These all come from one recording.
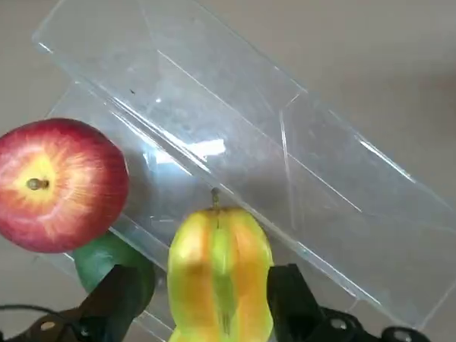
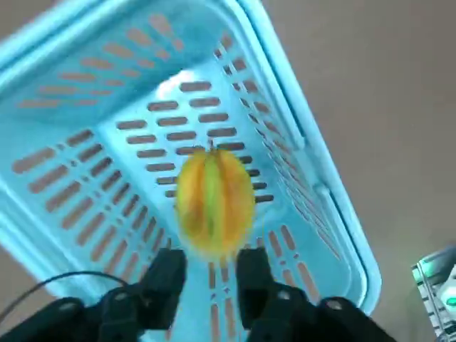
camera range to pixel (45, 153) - 244 millimeters.
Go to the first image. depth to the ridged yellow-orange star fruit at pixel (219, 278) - 170 millimeters.
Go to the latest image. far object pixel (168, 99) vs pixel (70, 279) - Pixel (168, 99).
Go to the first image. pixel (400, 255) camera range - 334 millimeters.
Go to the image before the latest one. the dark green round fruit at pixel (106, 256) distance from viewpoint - 235 millimeters.
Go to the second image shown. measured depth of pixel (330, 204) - 202 millimeters.
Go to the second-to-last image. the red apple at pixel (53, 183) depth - 155 millimeters.
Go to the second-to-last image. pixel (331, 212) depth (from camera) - 328 millimeters.
